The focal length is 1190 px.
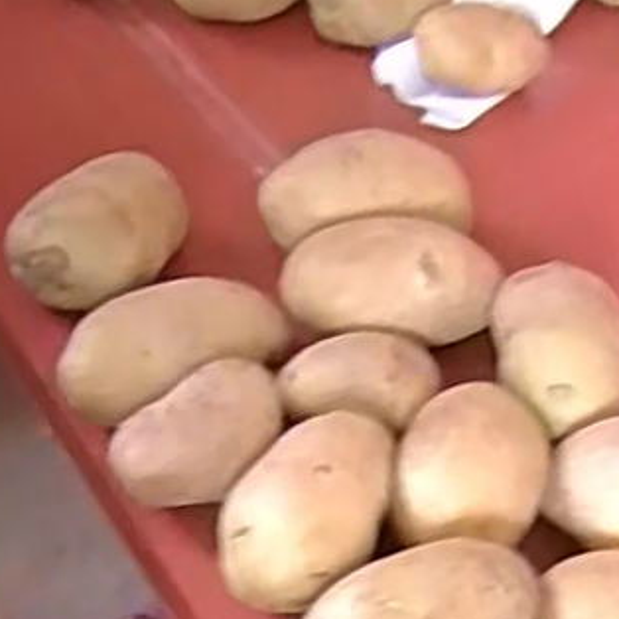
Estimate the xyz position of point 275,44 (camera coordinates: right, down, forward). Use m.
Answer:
(-0.018, -0.149, 0.703)

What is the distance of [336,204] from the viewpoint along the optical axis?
521 millimetres

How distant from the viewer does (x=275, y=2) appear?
27.42 inches

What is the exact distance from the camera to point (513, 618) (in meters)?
0.377

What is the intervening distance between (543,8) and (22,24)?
28.9 centimetres

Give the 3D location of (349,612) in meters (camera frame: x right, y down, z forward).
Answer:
(0.013, 0.095, 0.364)

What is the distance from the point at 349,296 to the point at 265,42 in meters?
0.269

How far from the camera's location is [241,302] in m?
0.477

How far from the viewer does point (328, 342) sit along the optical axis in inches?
18.84

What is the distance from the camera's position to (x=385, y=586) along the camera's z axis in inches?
14.54

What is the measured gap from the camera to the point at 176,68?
657mm

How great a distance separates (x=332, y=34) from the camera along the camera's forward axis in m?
0.690

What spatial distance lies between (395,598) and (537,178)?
1.089ft

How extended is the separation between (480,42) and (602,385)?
250 mm

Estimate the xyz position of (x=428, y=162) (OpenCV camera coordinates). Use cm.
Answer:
(5.3, -6.4, 53.6)

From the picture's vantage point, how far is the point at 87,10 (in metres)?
0.701
